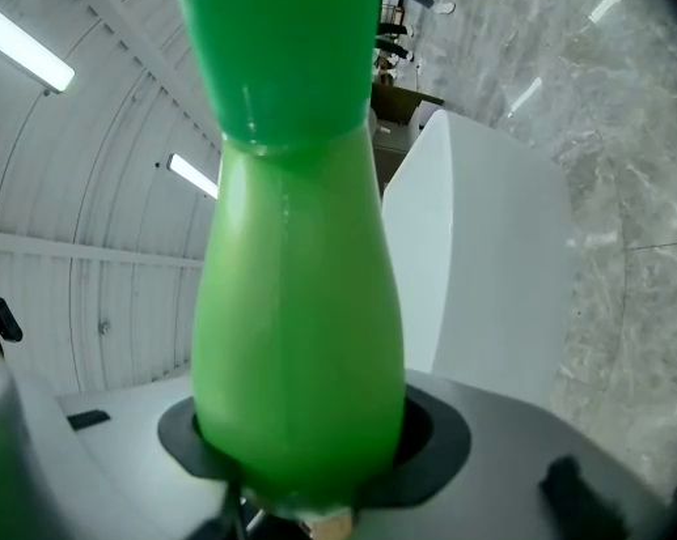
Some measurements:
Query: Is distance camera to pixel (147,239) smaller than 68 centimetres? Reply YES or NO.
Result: NO
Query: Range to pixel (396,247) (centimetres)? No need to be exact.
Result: 92 centimetres or so.
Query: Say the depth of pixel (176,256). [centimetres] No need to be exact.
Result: 221 centimetres from the camera.
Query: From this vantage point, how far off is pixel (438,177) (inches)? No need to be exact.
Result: That's 22 inches.
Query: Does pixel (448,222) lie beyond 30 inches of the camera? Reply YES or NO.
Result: NO
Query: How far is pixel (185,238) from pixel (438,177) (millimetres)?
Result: Around 3086 millimetres.
